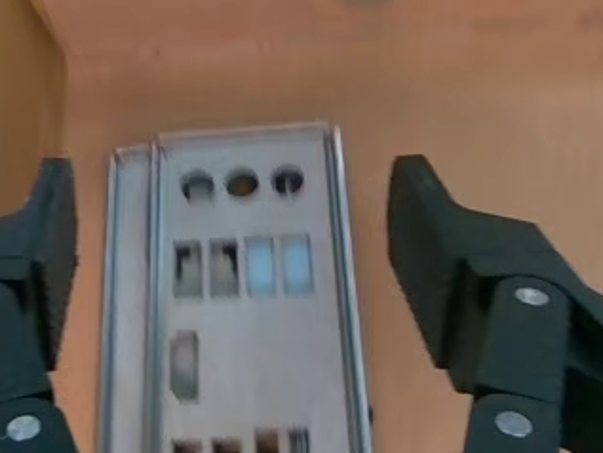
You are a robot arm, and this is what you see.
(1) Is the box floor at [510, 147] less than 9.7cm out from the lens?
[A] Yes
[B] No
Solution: B
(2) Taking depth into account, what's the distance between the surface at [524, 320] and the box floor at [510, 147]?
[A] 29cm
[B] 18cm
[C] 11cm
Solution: C
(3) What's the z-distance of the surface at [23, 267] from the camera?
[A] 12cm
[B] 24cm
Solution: A
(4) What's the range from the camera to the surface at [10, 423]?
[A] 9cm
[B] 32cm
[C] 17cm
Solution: A
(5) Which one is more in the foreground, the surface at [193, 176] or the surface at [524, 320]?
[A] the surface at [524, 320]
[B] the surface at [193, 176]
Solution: A
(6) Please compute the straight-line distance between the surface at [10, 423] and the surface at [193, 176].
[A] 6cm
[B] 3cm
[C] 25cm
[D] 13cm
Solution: D
